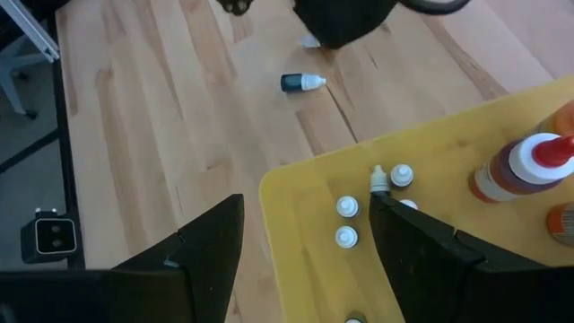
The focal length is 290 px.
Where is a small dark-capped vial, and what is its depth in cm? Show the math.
Pixel: (296, 82)
Edges: (280, 84), (326, 79)
Size in the image = √((326 − 280)² + (84 − 79)²) = 46 px
Real size ≈ 4.9 cm
Depth = focal length × real size / size in the image = 290 × 4.9 / 46 = 30.9 cm
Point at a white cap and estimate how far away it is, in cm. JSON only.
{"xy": [345, 236], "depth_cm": 23.6}
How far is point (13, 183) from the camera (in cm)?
175.0
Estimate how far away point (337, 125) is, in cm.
30.5
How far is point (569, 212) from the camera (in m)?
0.20
